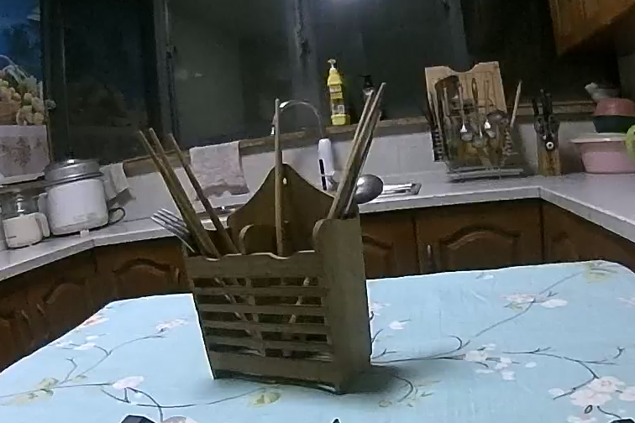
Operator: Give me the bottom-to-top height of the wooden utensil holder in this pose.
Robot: ~11.9 centimeters
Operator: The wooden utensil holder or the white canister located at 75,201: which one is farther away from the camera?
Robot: The white canister
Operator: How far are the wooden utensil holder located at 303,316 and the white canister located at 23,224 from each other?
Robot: ~177.9 centimeters
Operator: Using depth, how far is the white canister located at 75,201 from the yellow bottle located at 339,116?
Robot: ~109.7 centimeters
